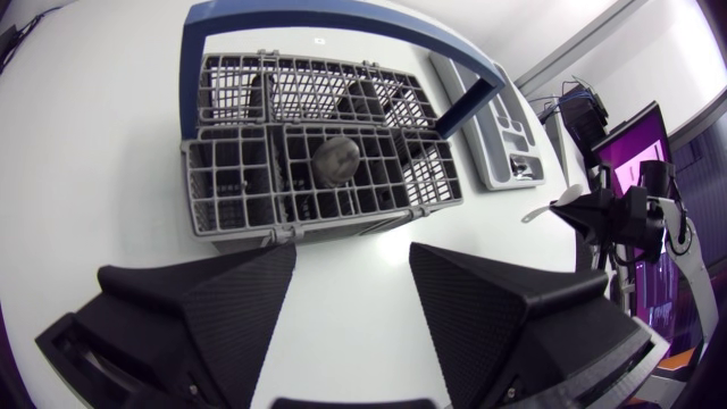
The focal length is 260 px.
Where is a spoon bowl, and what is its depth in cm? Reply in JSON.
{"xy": [339, 159], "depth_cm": 15.5}
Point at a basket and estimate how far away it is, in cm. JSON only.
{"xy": [318, 148], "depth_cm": 16.4}
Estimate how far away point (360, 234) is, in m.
0.295
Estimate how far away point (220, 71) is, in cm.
16.4
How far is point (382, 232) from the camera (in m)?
0.312
